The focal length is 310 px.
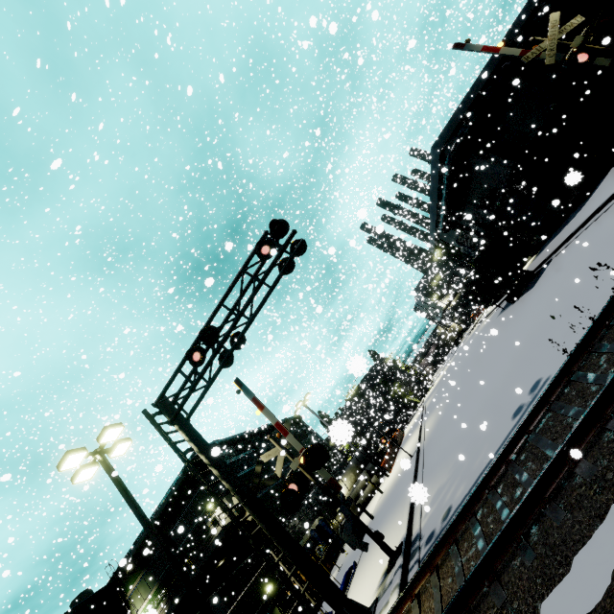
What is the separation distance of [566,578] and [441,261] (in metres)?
78.1

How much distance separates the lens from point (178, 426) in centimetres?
1045

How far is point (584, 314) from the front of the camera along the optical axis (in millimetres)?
8039

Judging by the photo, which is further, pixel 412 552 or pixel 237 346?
pixel 237 346

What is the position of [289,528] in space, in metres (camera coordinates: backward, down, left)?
(-27.25, 19.63, 1.58)

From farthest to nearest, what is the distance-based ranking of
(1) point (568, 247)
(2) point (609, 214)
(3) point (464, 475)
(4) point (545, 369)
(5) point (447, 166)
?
(5) point (447, 166) → (1) point (568, 247) → (2) point (609, 214) → (3) point (464, 475) → (4) point (545, 369)

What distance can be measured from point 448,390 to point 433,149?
20.6 m

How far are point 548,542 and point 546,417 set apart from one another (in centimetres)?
289

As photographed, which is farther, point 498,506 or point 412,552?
point 412,552

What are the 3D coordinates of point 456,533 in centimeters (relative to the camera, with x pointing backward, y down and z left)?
(-624, 461, -303)

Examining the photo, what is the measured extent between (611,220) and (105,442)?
2076 centimetres

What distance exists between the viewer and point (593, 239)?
12562 millimetres

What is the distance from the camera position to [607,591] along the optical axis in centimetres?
285

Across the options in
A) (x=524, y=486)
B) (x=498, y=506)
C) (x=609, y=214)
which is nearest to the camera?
(x=524, y=486)

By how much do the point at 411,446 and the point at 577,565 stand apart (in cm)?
2370

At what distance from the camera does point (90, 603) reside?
2784 cm

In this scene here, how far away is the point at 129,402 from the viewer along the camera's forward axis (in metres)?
10.8

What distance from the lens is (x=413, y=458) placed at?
61.0ft

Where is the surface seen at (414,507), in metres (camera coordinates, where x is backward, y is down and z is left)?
(-11.53, 7.55, -4.05)

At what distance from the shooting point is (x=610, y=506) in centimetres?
343

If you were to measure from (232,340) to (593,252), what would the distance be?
13.6 m

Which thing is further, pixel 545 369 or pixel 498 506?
pixel 545 369

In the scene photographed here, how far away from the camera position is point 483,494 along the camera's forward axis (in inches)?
245
